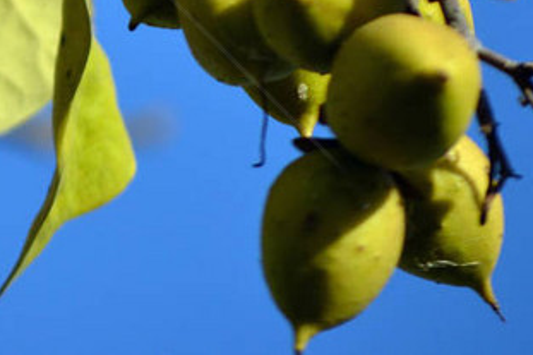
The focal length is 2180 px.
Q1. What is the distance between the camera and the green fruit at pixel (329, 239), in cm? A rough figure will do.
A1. 38

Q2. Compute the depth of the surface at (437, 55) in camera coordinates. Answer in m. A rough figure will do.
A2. 0.36

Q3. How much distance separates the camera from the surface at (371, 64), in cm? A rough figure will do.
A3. 37

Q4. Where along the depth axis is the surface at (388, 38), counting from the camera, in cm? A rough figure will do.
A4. 37

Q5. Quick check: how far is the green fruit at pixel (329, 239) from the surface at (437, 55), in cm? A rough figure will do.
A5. 4

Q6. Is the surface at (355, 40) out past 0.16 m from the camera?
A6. yes

